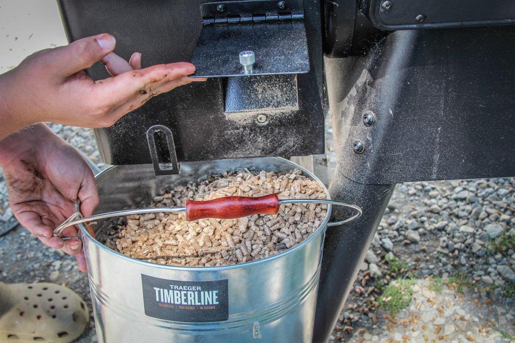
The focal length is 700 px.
[INFO] depth at the spot at 65,61 (millimeters): 724
[INFO] closest between the wooden handle grip near 232,206 and the spot at 72,187: wooden handle grip near 232,206
[INFO] the spot at 415,11 depth (millimeters): 741
[INFO] 3D distance between the bucket handle near 216,209 and the wooden handle grip near 232,206 (millimeters): 19
[INFO] dist the metal wire handle bail near 182,209 to the bucket rim near 217,268 (millimeters): 79
[INFO] d(the black metal panel near 255,39, the spot at 97,100) (millimeters): 188
[INFO] depth at the bucket rim near 217,268 (millimeters): 775
[INFO] the black metal panel near 255,39 z-depth (millimeters): 785
